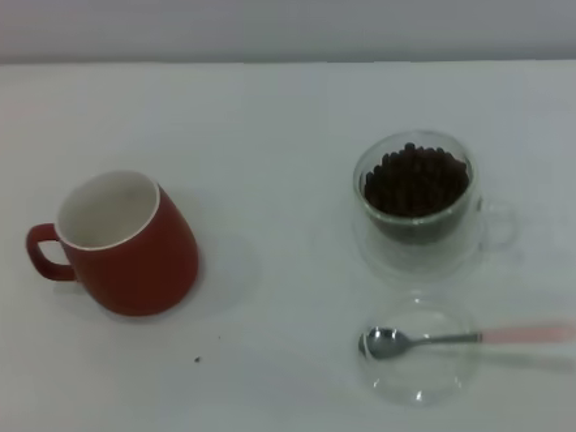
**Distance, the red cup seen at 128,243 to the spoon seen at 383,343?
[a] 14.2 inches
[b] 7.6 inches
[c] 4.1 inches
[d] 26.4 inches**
b

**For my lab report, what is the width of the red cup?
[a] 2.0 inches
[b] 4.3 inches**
b

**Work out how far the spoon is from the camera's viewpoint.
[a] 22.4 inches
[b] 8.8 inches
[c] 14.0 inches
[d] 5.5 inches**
a

